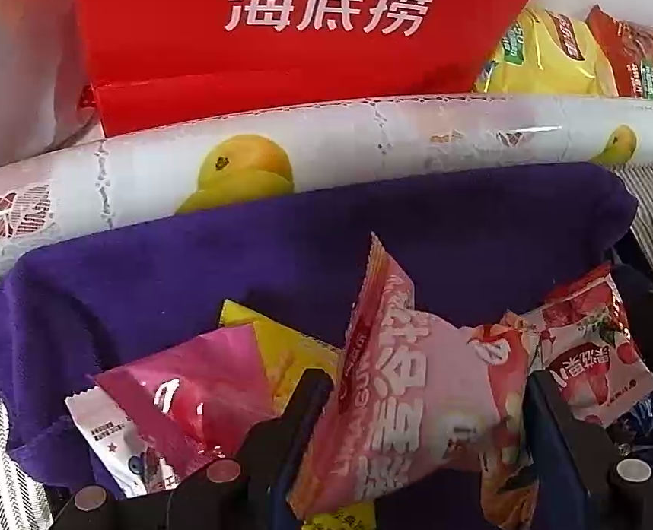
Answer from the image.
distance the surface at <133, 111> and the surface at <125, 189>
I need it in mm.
Roughly 65 mm.
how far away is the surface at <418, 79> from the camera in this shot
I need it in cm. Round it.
Roughly 25 cm.
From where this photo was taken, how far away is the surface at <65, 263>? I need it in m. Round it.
Roughly 0.17 m.
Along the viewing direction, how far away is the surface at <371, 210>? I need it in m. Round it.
Roughly 0.22 m.
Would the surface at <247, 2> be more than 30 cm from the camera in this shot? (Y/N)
N.
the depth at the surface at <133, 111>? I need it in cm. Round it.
Roughly 22 cm.
